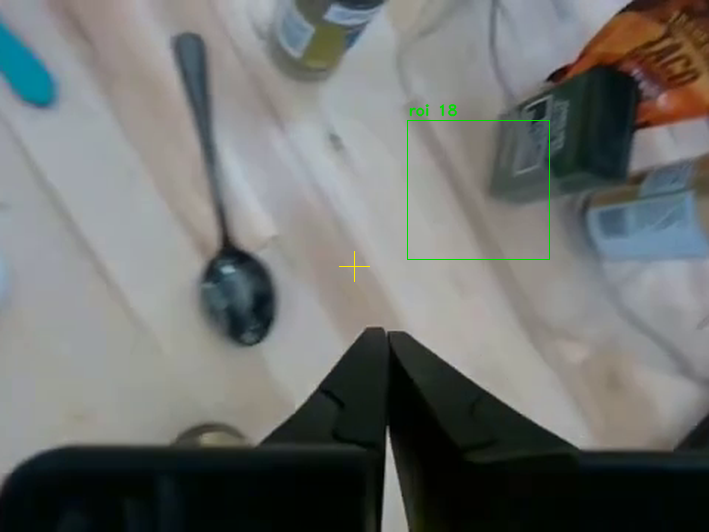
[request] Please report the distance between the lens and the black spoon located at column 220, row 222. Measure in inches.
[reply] 10.3 inches
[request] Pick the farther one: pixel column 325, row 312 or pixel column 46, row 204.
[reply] pixel column 325, row 312
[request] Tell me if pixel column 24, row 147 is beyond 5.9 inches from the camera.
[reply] yes
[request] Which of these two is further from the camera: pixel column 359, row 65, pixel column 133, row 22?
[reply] pixel column 359, row 65
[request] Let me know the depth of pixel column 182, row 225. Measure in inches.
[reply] 10.1 inches
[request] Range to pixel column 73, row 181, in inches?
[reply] 9.4 inches
